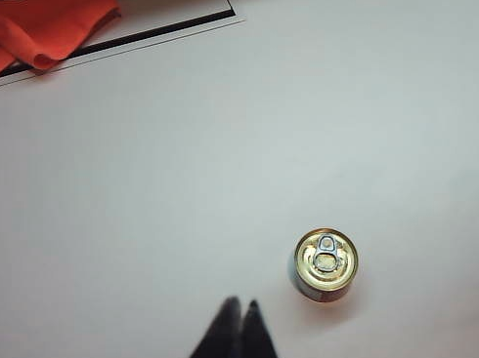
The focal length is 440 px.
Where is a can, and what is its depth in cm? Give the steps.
Location: (326, 256)
Edge pixels: (294, 265), (357, 265)
Size in the image = 357 - 294 = 63 px
True size ≈ 4.8 cm
Distance from the camera = focal length × true size / size in the image = 440 × 4.8 / 63 = 33.5 cm
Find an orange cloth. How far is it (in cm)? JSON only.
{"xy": [39, 28], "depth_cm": 57.4}
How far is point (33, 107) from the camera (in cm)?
52.0
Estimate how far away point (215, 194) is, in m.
0.454
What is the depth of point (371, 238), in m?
0.426
